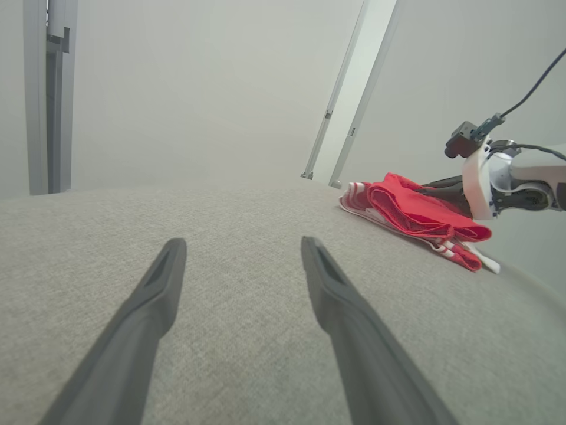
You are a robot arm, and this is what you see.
| point (123, 376) range from camera | 5.6 cm |
| point (123, 376) to point (463, 55) straight line | 109.9 cm |
| sensor-to-point (338, 288) distance | 8.1 cm |
| lens-to-point (326, 144) distance | 120.6 cm |
| point (463, 55) distance from lens | 88.4 cm |
